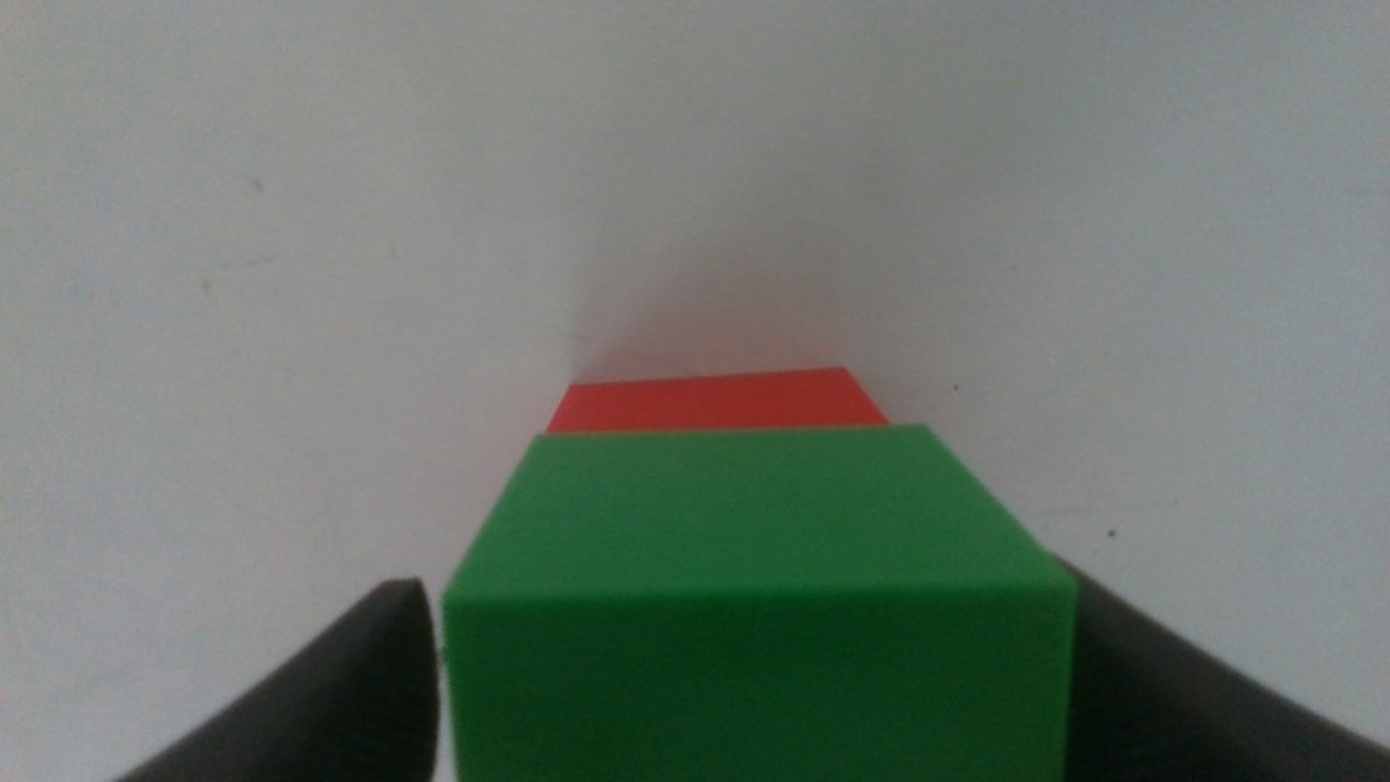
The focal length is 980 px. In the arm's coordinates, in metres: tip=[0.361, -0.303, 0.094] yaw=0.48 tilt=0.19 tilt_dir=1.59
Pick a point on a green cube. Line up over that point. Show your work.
Green cube: pixel (754, 604)
Where the gripper would land: (727, 647)
Error right in the image ≈ -0.001 m
Error up in the image ≈ 0.018 m
Image right, in the arm's axes = (cos(yaw), sin(yaw)) = (cos(0.48), sin(0.48)) = (0.887, 0.462)
Image up, in the arm's axes = (-sin(yaw), cos(yaw)) = (-0.462, 0.887)
Move = error right * image right + error up * image up = -0.001 * (0.887, 0.462) + 0.018 * (-0.462, 0.887) = (-0.009, 0.016) m
Goal = tip + move = (0.361, -0.303) + (-0.009, 0.016) = (0.352, -0.287) m
Length of the move = sqrt((-0.009)^2 + 0.016^2) = 0.018 m
Already lined up (within 0.02 m)? 0.018 < 0.02, so yes
